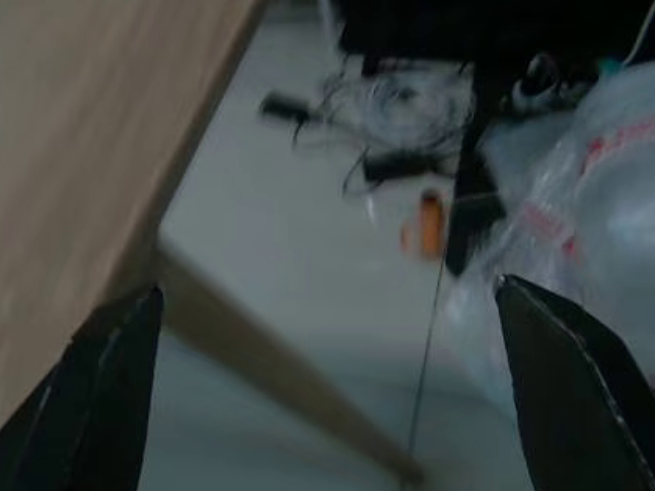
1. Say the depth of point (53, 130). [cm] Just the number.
25.7
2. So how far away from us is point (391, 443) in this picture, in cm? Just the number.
74.7
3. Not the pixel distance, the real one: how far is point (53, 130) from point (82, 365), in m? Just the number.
0.206
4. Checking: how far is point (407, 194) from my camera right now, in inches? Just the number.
44.4
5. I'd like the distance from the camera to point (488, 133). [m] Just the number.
1.138
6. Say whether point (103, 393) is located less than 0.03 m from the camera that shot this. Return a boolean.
false
